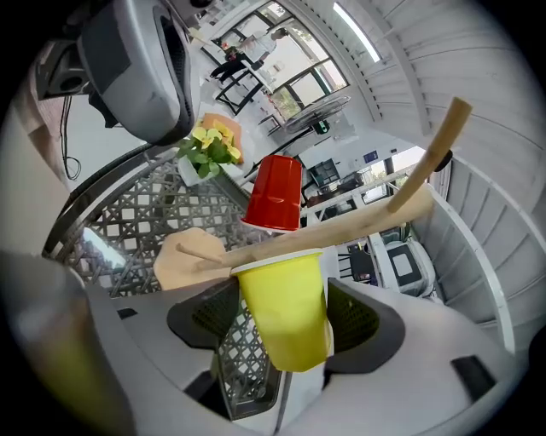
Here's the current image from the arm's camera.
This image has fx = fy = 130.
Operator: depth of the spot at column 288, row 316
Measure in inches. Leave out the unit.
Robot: 2.5
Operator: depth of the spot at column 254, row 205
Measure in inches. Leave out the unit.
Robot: 5.0
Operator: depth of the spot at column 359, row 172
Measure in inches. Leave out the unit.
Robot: 142.8
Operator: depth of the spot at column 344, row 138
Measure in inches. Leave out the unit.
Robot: 120.1
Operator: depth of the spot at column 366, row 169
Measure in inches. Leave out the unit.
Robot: 138.9
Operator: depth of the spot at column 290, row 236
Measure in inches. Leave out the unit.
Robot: 4.3
